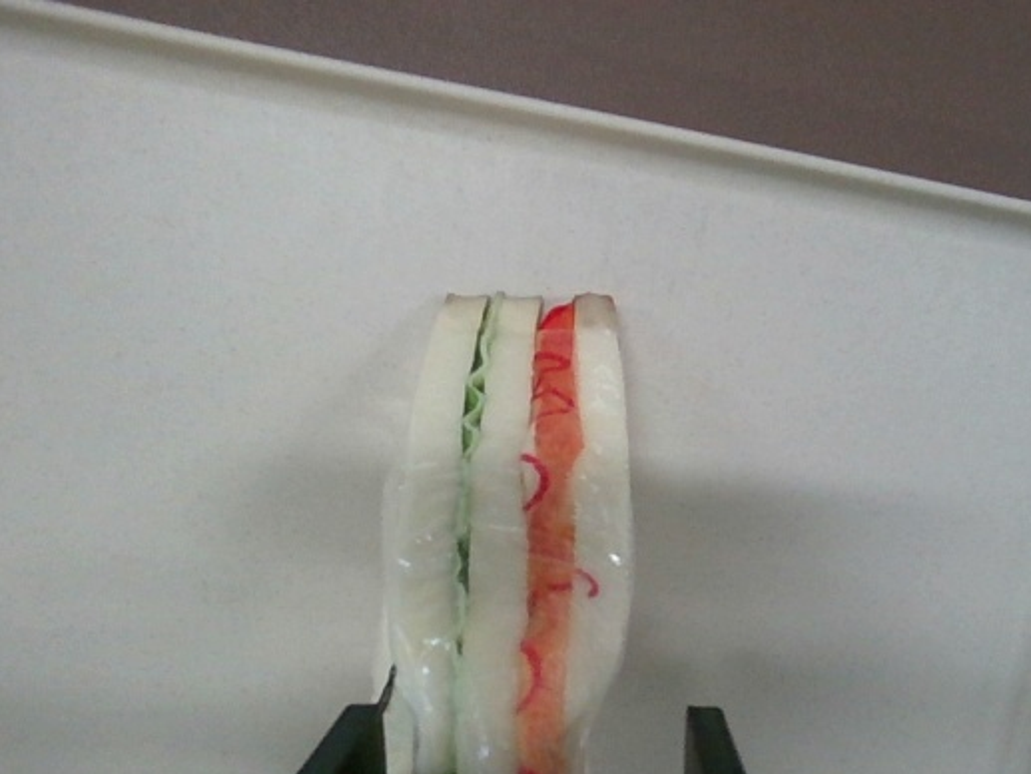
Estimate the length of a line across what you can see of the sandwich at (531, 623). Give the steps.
True span ≈ 4.9 cm
Edge pixels: (383, 623), (627, 623)
Span in pixels = 627 - 383 = 244 px
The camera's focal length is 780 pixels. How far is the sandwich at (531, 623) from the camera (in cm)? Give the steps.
Distance = focal length · true span / span in pixels = 780 · 4.9 / 244 = 15.7 cm
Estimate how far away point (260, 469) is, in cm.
21.4
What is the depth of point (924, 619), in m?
0.248
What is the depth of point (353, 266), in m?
0.207
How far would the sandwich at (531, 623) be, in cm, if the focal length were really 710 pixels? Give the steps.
Distance = focal length · true span / span in pixels = 710 · 4.9 / 244 = 14.3 cm
